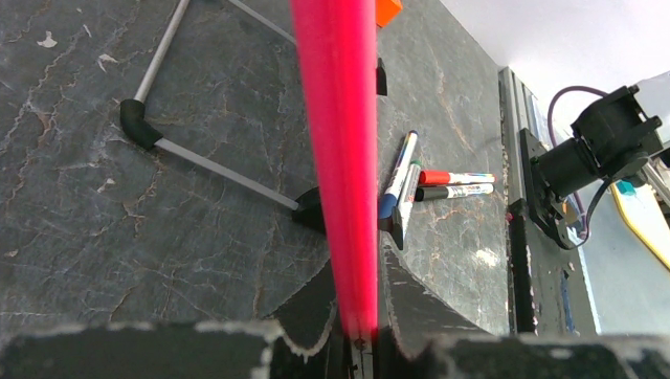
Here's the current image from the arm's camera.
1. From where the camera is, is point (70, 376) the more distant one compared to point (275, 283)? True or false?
false
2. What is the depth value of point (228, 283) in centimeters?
around 21.6 cm
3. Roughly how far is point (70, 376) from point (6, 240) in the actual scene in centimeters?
around 16.6 cm
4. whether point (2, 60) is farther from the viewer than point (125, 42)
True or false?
false
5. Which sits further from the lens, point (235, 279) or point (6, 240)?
point (235, 279)
